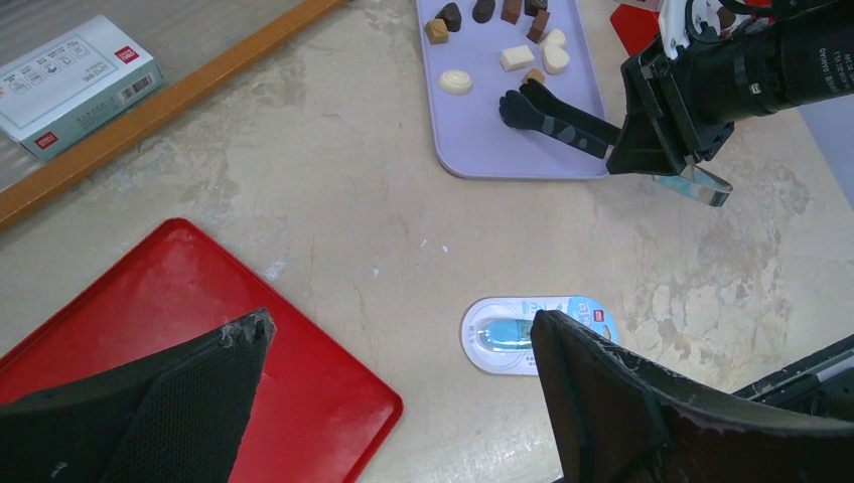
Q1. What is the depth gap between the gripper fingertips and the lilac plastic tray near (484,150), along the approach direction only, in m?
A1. 0.305 meters

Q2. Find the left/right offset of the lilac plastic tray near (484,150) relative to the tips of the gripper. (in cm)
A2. 6.3 centimeters right

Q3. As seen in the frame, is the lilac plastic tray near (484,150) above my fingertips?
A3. yes

